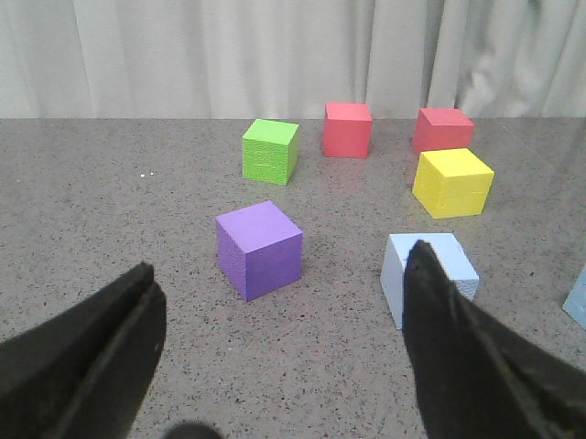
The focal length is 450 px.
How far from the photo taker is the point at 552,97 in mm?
791

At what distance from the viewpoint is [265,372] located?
0.351 meters

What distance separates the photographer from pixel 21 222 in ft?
1.624

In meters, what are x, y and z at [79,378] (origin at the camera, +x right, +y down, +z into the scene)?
(-0.036, 0.030, 0.075)

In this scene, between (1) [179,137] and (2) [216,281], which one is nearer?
(2) [216,281]

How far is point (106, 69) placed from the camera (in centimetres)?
68.7

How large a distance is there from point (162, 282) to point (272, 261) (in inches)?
4.40

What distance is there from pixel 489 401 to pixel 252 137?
501 millimetres

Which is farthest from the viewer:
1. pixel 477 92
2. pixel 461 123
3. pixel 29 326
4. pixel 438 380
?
pixel 477 92

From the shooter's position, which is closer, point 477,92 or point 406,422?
point 406,422

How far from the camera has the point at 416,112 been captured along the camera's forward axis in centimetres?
77.3

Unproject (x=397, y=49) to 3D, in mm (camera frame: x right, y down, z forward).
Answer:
(162, -232, 701)

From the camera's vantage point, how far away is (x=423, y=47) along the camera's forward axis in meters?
0.710

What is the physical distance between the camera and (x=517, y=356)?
7.5cm

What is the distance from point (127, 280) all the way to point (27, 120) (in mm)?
736

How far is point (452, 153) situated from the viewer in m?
0.544

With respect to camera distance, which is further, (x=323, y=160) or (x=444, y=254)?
(x=323, y=160)

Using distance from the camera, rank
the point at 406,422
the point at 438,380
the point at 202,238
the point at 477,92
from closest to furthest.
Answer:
the point at 438,380 → the point at 406,422 → the point at 202,238 → the point at 477,92

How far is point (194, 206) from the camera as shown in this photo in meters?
0.534

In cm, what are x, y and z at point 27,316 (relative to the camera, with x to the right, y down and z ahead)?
(-22.8, 10.1, 38.8)

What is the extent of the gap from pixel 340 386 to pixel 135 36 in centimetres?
56.8

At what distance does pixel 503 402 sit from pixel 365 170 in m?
0.555

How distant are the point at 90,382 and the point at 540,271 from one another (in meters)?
0.483
